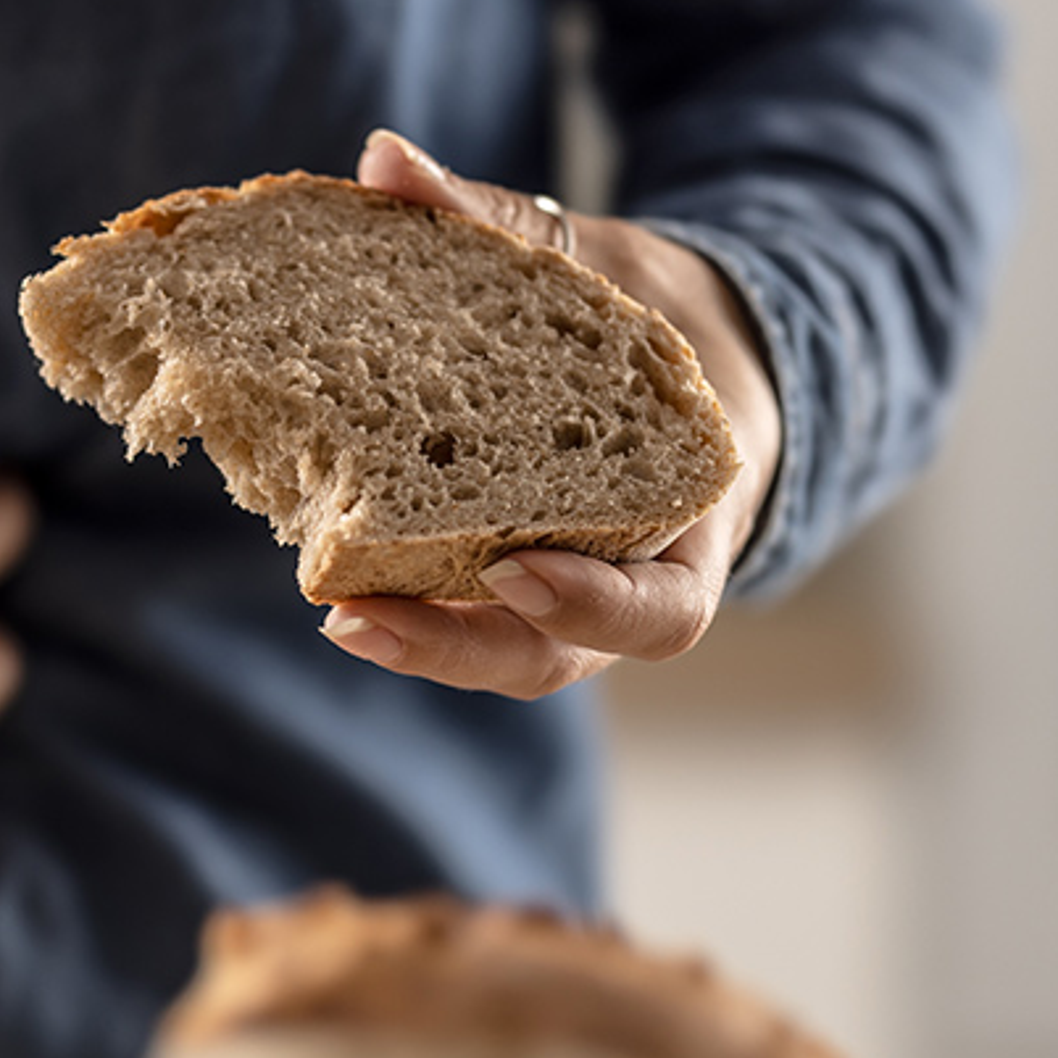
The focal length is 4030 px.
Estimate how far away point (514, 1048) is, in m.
0.61
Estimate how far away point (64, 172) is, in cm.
96.1
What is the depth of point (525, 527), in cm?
75.6
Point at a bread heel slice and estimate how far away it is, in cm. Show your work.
Pixel: (388, 380)
Edges: (30, 282), (735, 477)
Size in the image = sqrt((735 - 30)^2 + (477 - 282)^2) = 731 px
Real size ≈ 13.6 cm
Depth = focal length * real size / size in the image = 4030 * 13.6 / 731 = 75.0 cm
